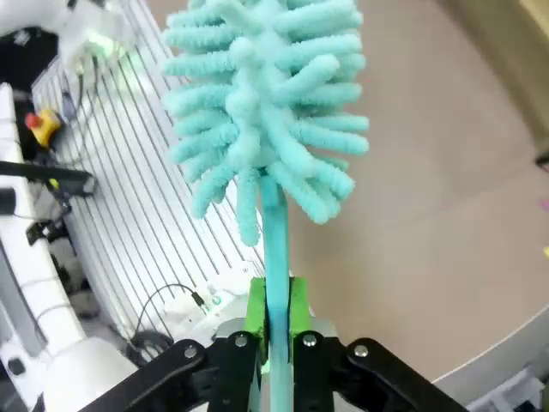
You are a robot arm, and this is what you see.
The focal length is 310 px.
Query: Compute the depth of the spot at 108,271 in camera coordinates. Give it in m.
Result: Roughly 0.653 m.
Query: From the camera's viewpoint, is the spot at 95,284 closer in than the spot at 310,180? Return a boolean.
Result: False
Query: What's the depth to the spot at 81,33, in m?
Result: Roughly 0.548 m.
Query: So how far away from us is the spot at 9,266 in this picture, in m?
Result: Roughly 0.619 m.
